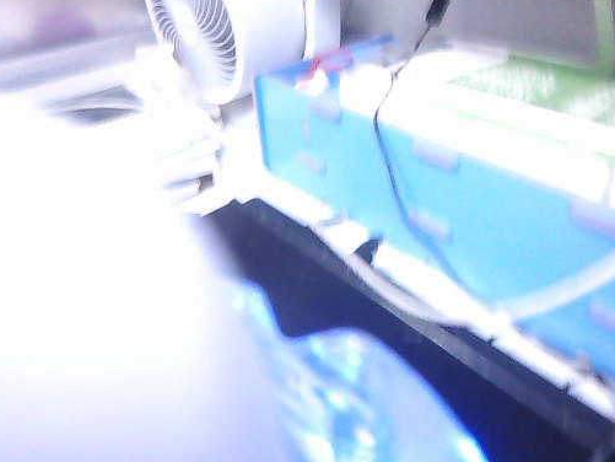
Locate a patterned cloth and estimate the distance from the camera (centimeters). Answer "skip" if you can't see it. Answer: skip
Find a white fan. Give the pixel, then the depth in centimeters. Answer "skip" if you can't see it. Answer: (x=220, y=21), 67 cm
